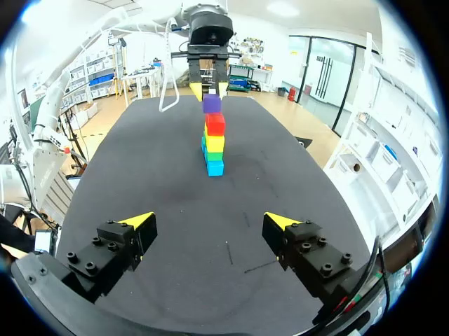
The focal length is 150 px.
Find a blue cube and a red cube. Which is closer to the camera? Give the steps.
Blue cube: at (215, 167), depth ≈ 30.4 cm
Red cube: at (215, 122), depth ≈ 25.6 cm
Depths: 25.6 < 30.4
Closer to the camera: red cube
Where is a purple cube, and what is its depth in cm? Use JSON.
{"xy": [211, 101], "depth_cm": 24.3}
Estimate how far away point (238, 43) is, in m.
3.13
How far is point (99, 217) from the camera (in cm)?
20.8
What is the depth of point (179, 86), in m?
3.65
